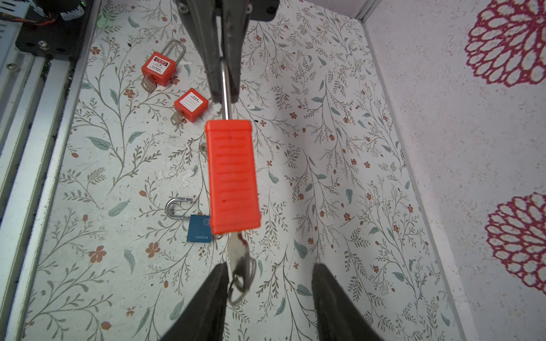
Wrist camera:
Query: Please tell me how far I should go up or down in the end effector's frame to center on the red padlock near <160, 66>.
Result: Up by 0.080 metres
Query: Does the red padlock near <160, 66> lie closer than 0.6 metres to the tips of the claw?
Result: Yes
